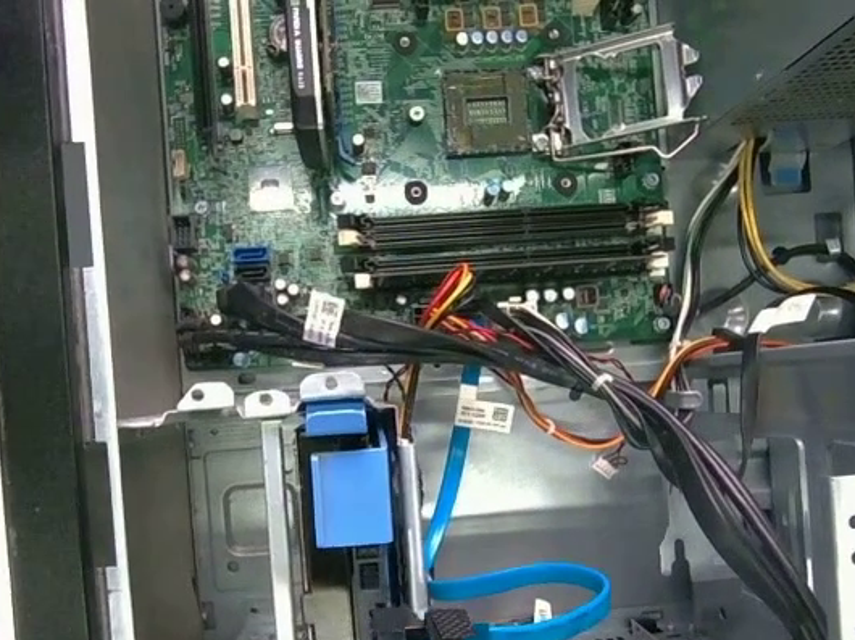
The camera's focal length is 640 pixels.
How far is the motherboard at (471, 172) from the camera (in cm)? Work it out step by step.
Actual size: about 24.4 cm
Edges: (168, 172), (662, 172)
Apparent size = 662 - 168 = 494 px
Depth = focal length * actual size / apparent size = 640 * 24.4 / 494 = 31.6 cm
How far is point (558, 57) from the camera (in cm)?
31.2
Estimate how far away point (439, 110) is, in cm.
31.6
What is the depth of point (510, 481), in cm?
33.4
